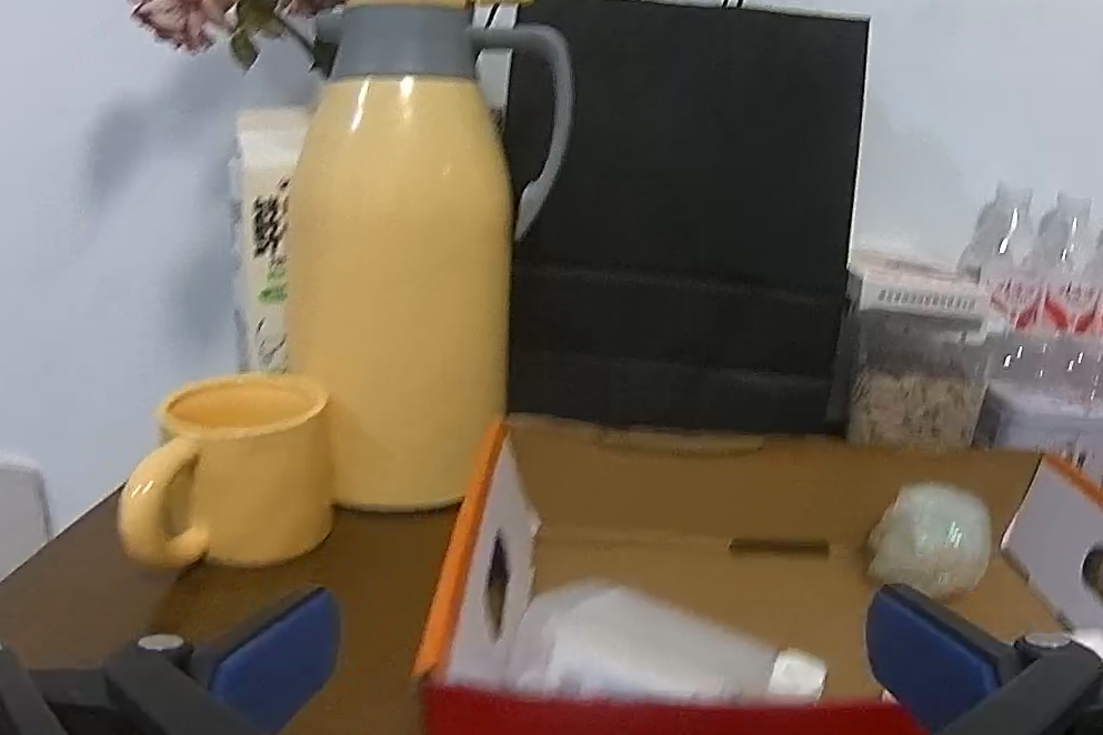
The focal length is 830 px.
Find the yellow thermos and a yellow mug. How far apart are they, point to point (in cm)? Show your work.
Yellow thermos: pixel (397, 300), depth ≈ 44.6 cm
Yellow mug: pixel (244, 467), depth ≈ 38.5 cm
Offset across the image ≈ 10.9 cm
Depth offset = 44.6 − 38.5 = 6.1 cm
Straight-line distance = √(offset across the image² + depth offset²) = √(10.9² + 6.1²) = 12.5 cm
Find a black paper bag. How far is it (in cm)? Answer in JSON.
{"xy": [689, 222], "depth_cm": 57.4}
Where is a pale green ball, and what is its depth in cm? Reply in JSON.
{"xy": [931, 542], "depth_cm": 39.1}
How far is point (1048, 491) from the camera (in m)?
0.436
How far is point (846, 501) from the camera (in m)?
0.455
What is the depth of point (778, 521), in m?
0.459
